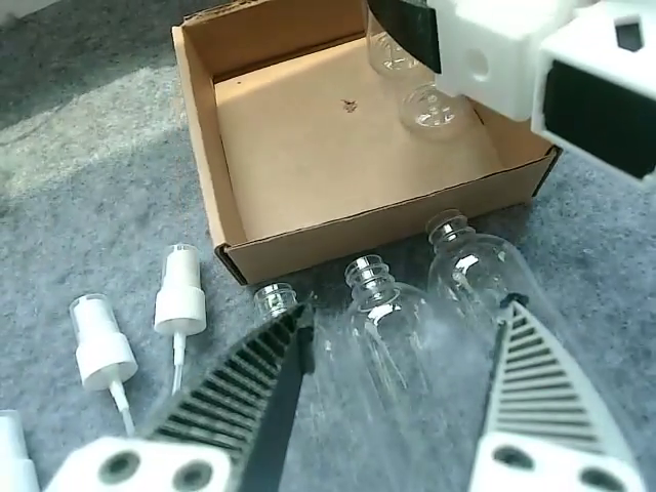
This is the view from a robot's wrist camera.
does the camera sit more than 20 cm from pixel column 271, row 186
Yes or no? yes
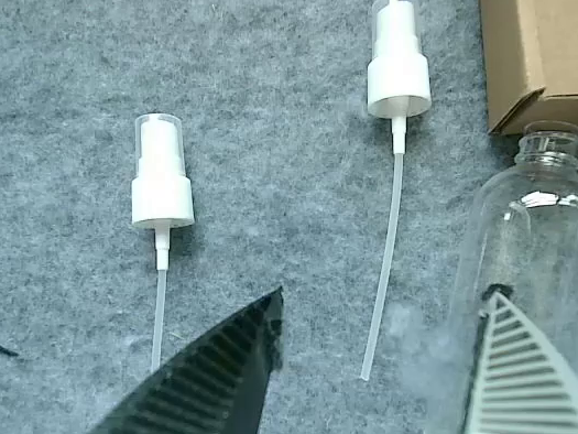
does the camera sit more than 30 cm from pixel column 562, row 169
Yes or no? no
